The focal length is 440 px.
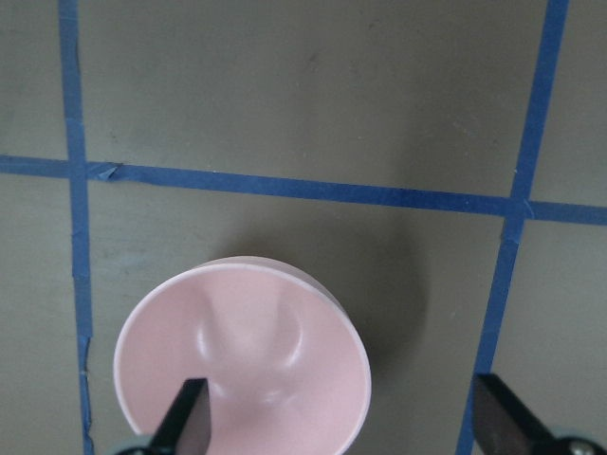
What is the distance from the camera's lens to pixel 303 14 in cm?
21.0

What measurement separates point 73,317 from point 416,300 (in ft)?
0.657

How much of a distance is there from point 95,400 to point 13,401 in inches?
2.13

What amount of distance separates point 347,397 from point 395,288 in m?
0.065

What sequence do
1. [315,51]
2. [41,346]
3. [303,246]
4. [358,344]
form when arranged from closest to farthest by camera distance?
[358,344]
[315,51]
[303,246]
[41,346]

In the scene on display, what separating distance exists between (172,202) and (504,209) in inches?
6.92

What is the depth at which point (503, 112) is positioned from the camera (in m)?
0.217

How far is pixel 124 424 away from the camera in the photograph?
0.280 metres

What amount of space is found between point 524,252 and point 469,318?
46mm

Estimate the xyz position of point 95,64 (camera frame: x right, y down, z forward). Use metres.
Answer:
(-0.105, -0.083, 0.221)

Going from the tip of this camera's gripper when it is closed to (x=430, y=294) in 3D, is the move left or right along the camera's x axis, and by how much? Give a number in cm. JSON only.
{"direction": "right", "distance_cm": 5.7}

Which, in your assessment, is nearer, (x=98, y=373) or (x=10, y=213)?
(x=10, y=213)

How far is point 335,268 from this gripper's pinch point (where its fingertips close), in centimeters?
9.0

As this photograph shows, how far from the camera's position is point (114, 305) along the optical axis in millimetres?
257

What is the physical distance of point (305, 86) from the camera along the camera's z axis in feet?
0.716

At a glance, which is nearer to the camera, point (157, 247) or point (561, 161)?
point (561, 161)

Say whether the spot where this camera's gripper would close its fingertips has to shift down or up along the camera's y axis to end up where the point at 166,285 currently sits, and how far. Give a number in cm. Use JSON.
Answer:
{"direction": "up", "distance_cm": 3.2}

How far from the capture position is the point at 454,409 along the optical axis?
26.3 cm

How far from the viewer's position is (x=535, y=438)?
10.9 centimetres

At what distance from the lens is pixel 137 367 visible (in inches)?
8.53

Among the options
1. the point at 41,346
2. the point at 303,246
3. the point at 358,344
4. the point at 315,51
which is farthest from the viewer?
the point at 41,346

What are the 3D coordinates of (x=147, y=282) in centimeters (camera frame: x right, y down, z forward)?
(-9.0, 3.1, 25.2)

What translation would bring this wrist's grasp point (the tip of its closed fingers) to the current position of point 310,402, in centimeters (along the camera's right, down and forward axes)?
(-0.9, 3.6, 7.8)

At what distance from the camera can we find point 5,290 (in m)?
0.257

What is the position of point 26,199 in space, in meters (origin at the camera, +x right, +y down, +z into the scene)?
(-0.153, -0.016, 0.241)

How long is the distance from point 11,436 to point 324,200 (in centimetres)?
25.9

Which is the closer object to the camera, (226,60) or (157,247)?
(226,60)
